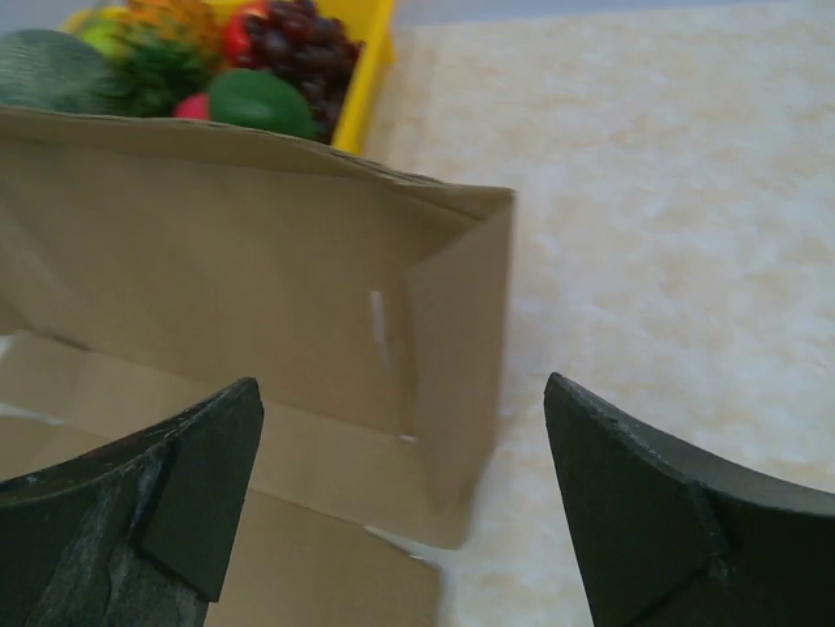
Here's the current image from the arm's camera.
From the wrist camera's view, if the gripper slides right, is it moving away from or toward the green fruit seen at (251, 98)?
Away from.

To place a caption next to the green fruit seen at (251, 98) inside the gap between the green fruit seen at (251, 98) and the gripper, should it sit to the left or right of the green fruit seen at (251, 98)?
Right.

